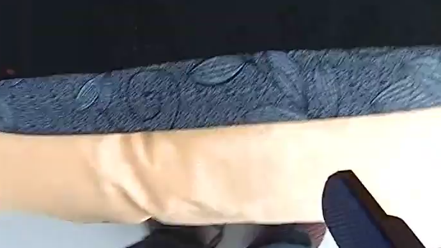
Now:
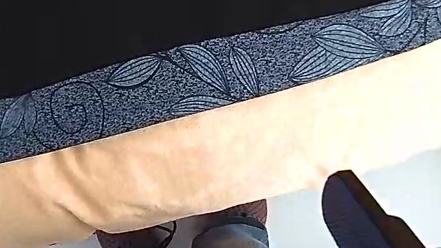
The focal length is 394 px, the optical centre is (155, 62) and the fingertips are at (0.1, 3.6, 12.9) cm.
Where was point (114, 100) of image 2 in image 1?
[191, 95]
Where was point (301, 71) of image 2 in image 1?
[384, 100]
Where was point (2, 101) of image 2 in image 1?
[80, 76]
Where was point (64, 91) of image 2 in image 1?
[143, 77]
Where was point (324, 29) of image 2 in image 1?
[415, 60]
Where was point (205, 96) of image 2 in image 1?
[282, 107]
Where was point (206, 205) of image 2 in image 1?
[262, 216]
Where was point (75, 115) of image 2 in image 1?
[149, 102]
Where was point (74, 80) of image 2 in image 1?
[155, 68]
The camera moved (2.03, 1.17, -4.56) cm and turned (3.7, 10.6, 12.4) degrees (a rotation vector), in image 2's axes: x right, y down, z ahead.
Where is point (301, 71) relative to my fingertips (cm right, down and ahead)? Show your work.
Same point in image 1: (384, 100)
Lens distortion: too large to triangulate
Depth by eye ~ 31.1 cm
Right of the camera ~ 12.1 cm
Down from the camera ~ 0.7 cm
From the fingertips = (right, down, depth) - fingertips = (12.1, 0.7, 31.1) - (0.1, 3.6, 12.9) = (12.0, -2.9, 18.2) cm
Is that point where the fingertips would close? no
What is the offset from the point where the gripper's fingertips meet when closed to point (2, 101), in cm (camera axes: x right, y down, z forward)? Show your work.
Same point in image 1: (80, 76)
Lens distortion: too large to triangulate
Depth by eye ~ 35.3 cm
Right of the camera ~ -14.6 cm
Down from the camera ~ 3.7 cm
From the fingertips = (right, down, depth) - fingertips = (-14.6, 3.7, 35.3) - (0.1, 3.6, 12.9) = (-14.7, 0.1, 22.4) cm
Is that point where the fingertips would close? no
